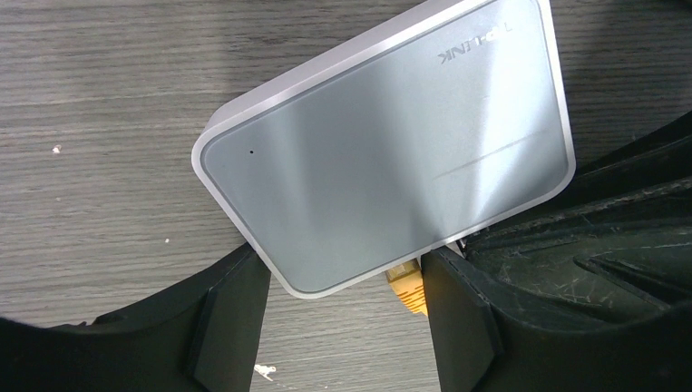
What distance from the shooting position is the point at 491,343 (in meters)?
0.072

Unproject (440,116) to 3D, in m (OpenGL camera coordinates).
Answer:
(0.025, 0.021, -0.104)

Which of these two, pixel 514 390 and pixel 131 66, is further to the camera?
pixel 131 66

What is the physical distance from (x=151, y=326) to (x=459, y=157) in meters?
0.086

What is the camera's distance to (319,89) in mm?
98

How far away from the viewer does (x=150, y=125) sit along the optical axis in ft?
0.408

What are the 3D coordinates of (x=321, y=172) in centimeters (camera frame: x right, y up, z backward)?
(-0.7, 0.6, -11.0)

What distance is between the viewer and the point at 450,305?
0.335 feet

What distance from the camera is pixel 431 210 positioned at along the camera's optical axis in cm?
12.0

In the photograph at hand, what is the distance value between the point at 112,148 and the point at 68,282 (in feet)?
0.207

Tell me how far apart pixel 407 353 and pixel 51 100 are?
0.176 meters

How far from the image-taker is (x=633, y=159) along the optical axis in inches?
4.58

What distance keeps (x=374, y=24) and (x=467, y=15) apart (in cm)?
3.3

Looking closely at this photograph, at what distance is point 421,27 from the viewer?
0.093 m

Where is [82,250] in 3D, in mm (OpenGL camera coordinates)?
(-97, -20, -145)

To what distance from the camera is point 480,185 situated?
0.385ft

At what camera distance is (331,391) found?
20.1 centimetres

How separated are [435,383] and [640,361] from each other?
0.187 m

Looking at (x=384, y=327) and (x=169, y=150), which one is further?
(x=384, y=327)

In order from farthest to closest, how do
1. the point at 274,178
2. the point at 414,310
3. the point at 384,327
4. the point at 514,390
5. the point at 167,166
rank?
the point at 384,327 > the point at 414,310 > the point at 167,166 > the point at 274,178 > the point at 514,390

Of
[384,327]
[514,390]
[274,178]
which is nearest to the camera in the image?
[514,390]

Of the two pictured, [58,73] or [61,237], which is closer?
[58,73]

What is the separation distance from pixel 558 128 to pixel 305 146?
0.072 metres
